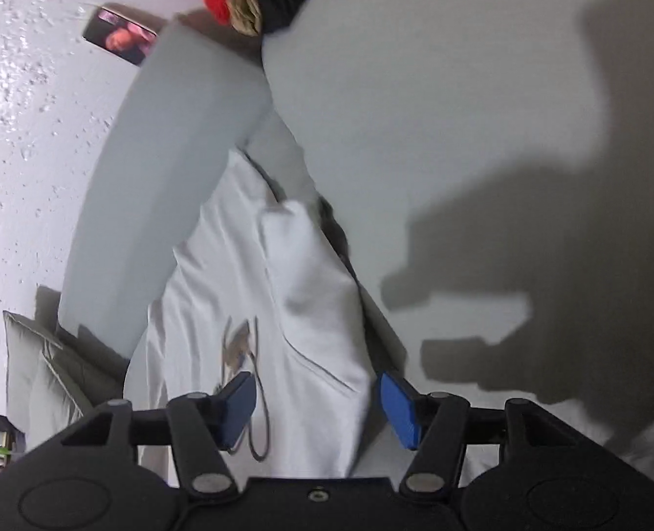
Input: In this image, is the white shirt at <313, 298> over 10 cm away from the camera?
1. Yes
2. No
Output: 1
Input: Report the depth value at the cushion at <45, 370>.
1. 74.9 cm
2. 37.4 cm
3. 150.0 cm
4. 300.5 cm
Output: 1
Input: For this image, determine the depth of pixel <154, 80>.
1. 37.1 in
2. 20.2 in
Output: 2
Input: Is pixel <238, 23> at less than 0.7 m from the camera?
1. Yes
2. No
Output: 1
